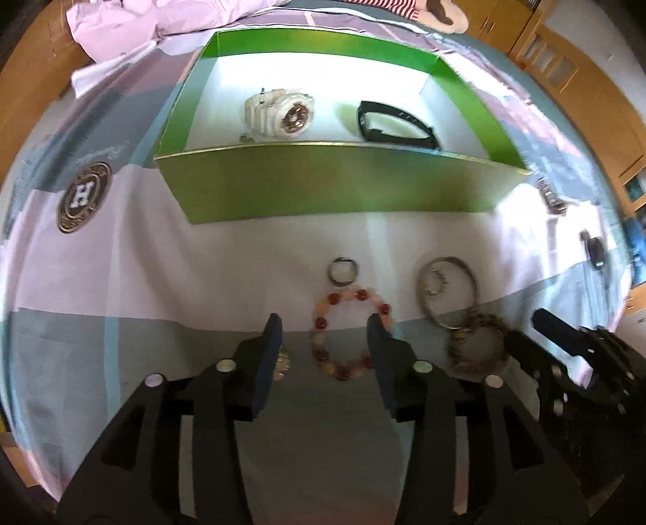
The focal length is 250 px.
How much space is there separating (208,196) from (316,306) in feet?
0.32

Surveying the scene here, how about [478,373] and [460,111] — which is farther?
[460,111]

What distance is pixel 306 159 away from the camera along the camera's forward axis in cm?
12.1

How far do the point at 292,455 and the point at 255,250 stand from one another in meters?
0.14

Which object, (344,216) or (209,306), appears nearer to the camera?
(209,306)

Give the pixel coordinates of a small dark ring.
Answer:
[343,271]

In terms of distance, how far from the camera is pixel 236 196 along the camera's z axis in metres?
0.14

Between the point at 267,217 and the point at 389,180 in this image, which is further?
the point at 267,217

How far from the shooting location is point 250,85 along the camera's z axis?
0.23 meters

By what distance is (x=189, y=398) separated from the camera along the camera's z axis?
2.48 inches

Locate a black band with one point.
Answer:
[394,127]

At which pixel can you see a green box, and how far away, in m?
(323, 182), 0.143 m

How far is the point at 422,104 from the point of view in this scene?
10.60 inches

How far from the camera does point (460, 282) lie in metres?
0.18

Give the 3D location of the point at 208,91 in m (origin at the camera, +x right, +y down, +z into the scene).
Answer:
(-0.109, -0.158, 0.180)

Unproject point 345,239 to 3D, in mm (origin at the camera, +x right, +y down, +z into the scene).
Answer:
(16, -13, 177)

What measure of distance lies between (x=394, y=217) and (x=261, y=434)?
0.599ft

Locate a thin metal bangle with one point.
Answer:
[448,293]

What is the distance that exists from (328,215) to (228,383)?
0.14 meters

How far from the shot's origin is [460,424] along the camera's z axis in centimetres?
13.8

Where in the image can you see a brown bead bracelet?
(477,343)

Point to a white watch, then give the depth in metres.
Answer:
(281, 113), 0.169 metres

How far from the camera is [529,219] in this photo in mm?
229
